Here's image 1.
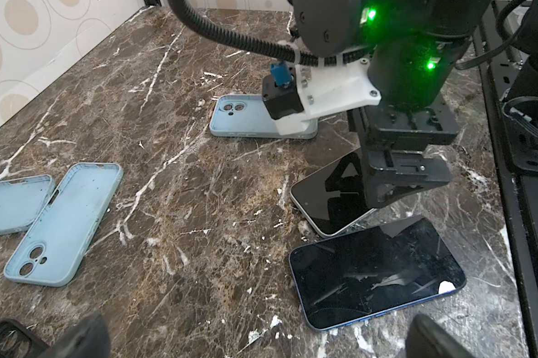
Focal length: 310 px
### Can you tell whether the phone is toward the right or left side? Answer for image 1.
Right

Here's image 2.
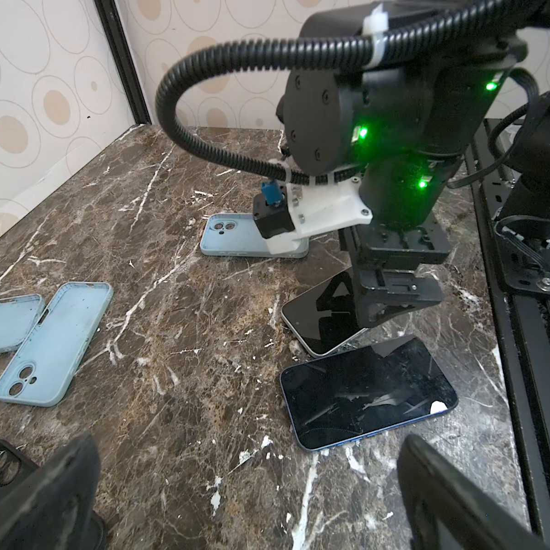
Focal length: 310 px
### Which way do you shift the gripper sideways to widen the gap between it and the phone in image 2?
Left

